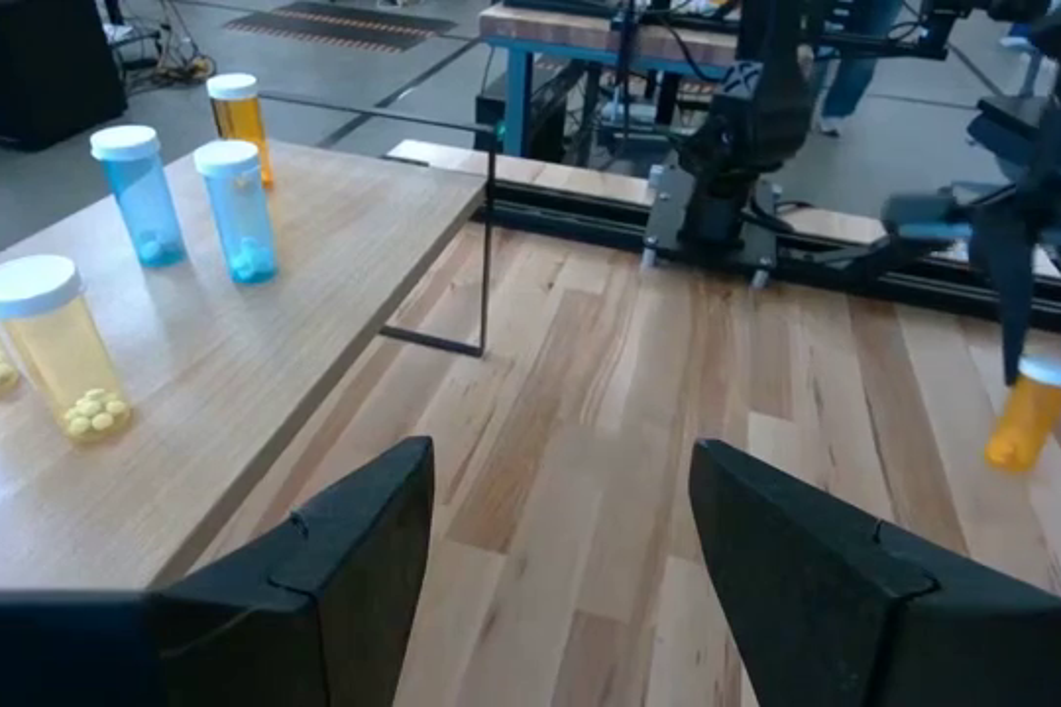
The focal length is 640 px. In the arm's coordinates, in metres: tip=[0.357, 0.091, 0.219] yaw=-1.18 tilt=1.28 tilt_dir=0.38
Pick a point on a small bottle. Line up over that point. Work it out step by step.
Small bottle: at (30, 287)
Spot straight below the gripper: below the image
Gap right in the image ≈ -0.156 m
Gap up in the image ≈ 0.089 m
Image right, in the arm's axes = (cos(yaw), sin(yaw)) = (cos(-1.18), sin(-1.18)) = (0.381, -0.925)
Image up, in the arm's axes = (-sin(yaw), cos(yaw)) = (0.925, 0.381)
Move = gap right × image right + gap up × image up = -0.156 × (0.381, -0.925) + 0.089 × (0.925, 0.381) = (0.023, 0.178) m
Target = tip + move = (0.357, 0.091) + (0.023, 0.178) = (0.380, 0.269) m
Distance to move = √(0.023² + 0.178²) = 0.179 m
Lined up to begin with (within 0.02 m)? 0.179 ≥ 0.02, so no
